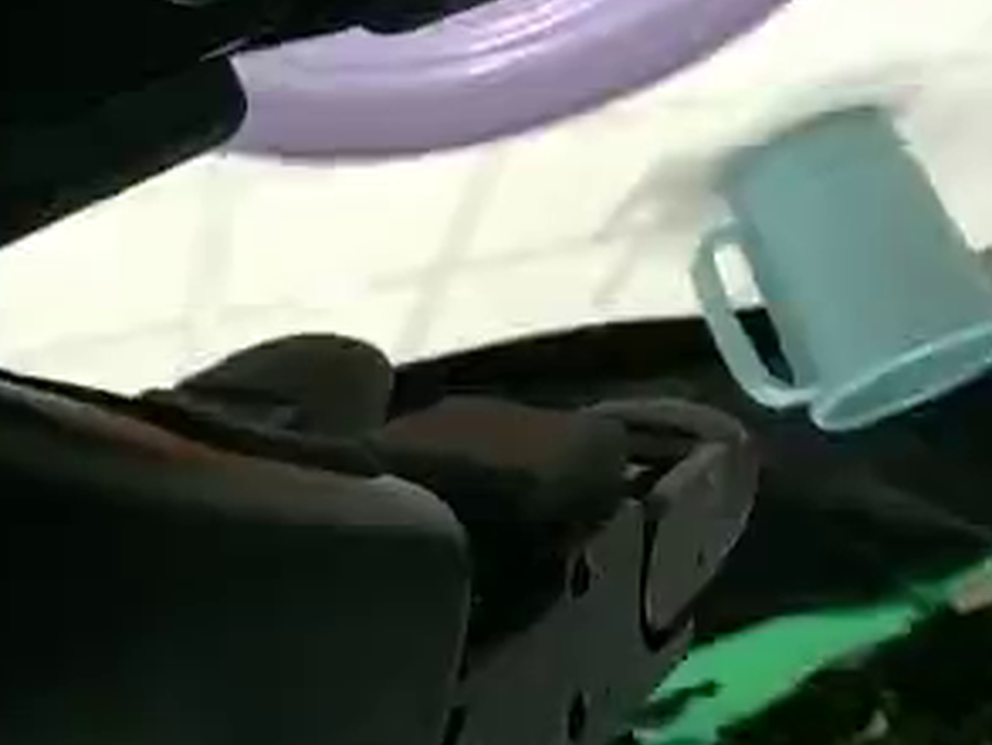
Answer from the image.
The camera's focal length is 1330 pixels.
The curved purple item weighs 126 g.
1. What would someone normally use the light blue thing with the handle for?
It's normally used for holding and sipping drinks.
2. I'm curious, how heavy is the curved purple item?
126 g
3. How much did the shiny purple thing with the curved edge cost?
Can't tell from the photo.
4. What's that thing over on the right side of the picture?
It's a teal mug with a handle.
5. What gripper opening do I need for the teal mug at (854, 275)?
91 millimeters.
6. Where along the depth axis is the teal mug at (854, 275), counting from the camera?
442 millimeters.
